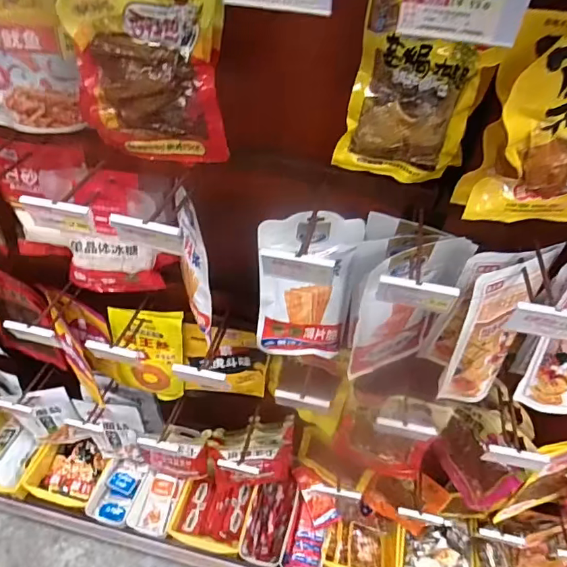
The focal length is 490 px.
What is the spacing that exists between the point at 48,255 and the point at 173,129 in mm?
431

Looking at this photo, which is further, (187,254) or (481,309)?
(187,254)

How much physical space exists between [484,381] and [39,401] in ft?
3.02

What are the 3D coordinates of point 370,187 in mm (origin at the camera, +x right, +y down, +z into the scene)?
(121, -134, 681)

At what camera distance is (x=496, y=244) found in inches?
26.69

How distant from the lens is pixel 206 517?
118.9 centimetres

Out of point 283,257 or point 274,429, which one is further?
point 274,429

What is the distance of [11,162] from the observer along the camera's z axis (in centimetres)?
72.3

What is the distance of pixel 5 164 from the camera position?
729 mm

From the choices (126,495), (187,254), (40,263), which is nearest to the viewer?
(187,254)

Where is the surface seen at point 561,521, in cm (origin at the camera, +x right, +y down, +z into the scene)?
(55.3, 47.2, 96.2)

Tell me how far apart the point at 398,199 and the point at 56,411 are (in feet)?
2.94

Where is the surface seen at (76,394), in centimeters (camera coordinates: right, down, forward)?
(-45.5, 24.3, 109.2)

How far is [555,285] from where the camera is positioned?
0.64 m

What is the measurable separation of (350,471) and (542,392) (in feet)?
1.87

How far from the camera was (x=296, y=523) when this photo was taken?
116.6cm

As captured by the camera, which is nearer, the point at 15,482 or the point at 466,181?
the point at 466,181

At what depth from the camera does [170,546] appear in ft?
3.86

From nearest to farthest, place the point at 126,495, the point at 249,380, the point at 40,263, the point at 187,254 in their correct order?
1. the point at 187,254
2. the point at 40,263
3. the point at 249,380
4. the point at 126,495

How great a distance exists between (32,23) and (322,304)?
1.652ft

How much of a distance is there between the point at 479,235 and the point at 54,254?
2.298ft

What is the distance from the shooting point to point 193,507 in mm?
1221

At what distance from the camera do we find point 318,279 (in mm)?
541
